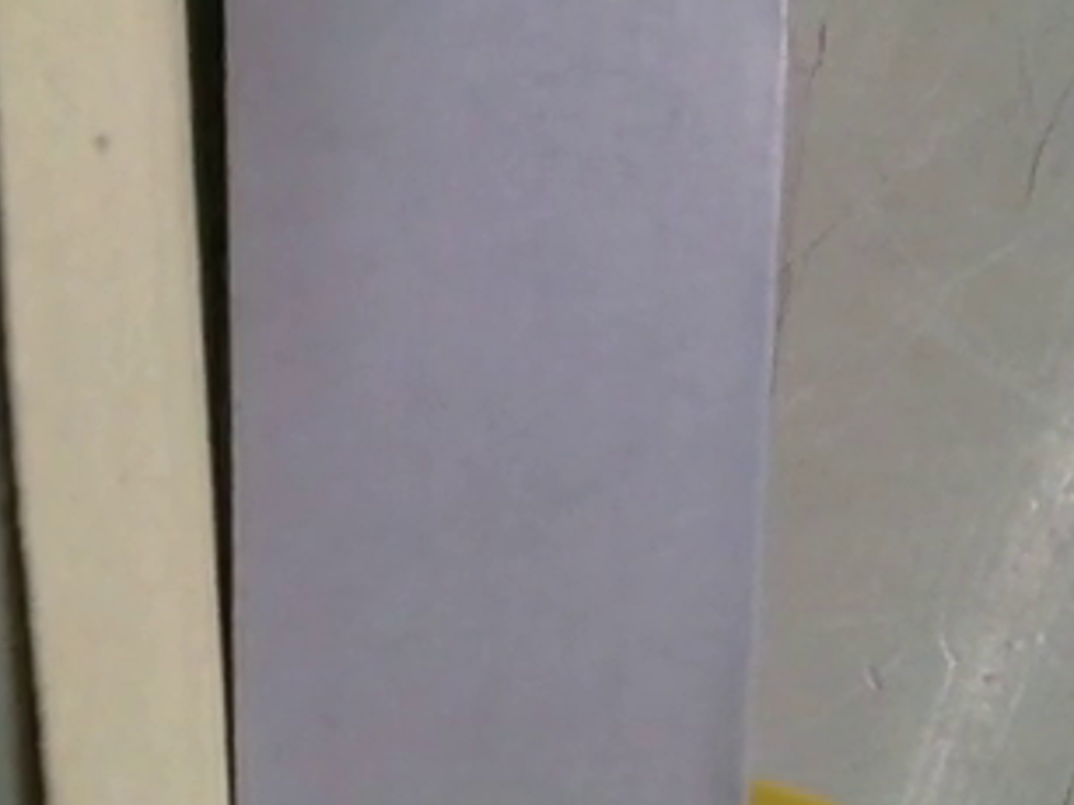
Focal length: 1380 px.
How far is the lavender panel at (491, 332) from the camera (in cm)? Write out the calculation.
Physical size: about 2.4 cm
Edges: (229, 332), (771, 332)
Apparent size = 771 - 229 = 542 px
Depth = focal length * physical size / apparent size = 1380 * 2.4 / 542 = 6.1 cm
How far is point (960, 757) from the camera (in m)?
0.204
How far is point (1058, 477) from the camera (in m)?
0.199
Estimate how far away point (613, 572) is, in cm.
6.3
